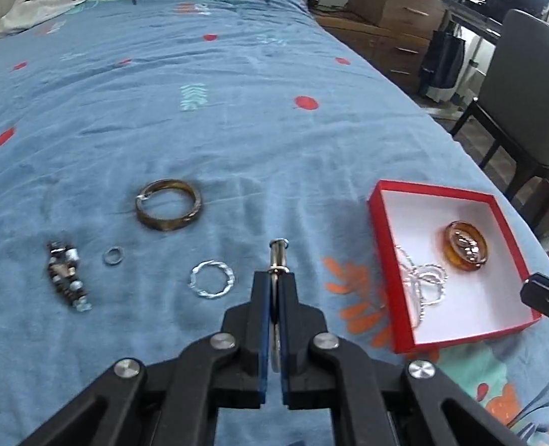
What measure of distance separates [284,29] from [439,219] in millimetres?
772

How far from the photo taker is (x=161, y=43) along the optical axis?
641mm

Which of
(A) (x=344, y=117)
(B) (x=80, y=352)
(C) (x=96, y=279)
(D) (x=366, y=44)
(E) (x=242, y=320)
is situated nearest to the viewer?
(E) (x=242, y=320)

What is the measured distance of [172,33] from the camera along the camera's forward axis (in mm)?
696

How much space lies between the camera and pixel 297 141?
1.452 feet

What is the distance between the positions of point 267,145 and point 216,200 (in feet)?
0.422

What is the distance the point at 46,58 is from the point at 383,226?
880 mm

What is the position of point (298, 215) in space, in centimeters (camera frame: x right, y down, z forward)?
(2.7, -0.9, 35.3)

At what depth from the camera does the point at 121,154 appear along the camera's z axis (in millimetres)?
369

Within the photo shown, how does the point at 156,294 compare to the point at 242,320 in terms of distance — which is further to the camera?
the point at 156,294

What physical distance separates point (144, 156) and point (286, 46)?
1.830 feet

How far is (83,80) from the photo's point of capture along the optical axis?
485 mm

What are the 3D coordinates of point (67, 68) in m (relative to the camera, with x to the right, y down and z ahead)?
(-0.475, -0.342, 0.519)

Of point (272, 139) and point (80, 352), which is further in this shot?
point (272, 139)

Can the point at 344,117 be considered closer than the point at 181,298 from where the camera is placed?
No

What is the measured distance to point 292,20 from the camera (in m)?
0.937

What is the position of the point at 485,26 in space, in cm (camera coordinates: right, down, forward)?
(95.6, -85.8, 93.1)

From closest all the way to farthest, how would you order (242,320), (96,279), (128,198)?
(242,320) < (96,279) < (128,198)

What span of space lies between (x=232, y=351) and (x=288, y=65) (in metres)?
0.687

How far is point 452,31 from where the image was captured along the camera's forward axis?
52.90 inches

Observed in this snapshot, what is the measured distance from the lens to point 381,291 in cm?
30.8

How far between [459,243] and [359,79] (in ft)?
1.569

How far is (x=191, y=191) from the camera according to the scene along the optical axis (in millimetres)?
348
